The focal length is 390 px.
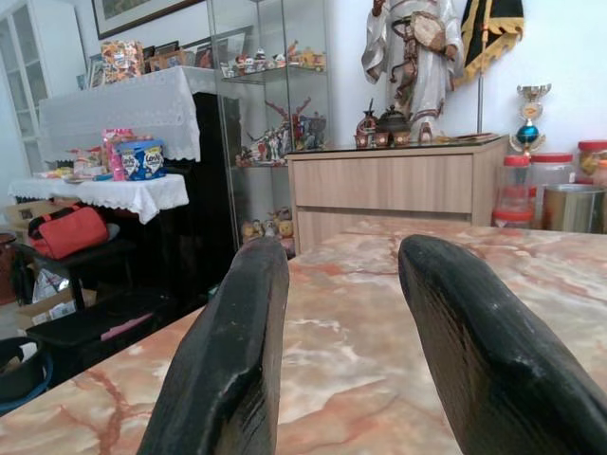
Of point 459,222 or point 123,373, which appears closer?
point 123,373

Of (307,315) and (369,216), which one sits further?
(369,216)

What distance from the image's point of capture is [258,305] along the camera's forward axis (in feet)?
0.218

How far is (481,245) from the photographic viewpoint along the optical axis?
70.3 centimetres

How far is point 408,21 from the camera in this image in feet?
4.171

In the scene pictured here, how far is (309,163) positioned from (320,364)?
0.885 metres

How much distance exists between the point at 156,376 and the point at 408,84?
4.090 feet

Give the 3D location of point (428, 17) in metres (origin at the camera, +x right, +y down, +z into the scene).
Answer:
(0.415, -0.680, 1.240)

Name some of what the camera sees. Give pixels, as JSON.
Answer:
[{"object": "lace-covered stand", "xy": [124, 118]}]

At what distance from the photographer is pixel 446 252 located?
8.3 centimetres

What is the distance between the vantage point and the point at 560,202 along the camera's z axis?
1038mm

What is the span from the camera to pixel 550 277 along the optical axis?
541 millimetres

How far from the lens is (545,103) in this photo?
124.2 cm

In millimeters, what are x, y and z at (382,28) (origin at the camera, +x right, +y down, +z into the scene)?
(283, -687, 1327)

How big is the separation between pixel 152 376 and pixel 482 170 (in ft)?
2.946

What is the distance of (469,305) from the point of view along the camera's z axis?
0.067 metres

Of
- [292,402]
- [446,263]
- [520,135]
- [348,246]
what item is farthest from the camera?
[520,135]

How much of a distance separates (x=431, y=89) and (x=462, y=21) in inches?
11.28
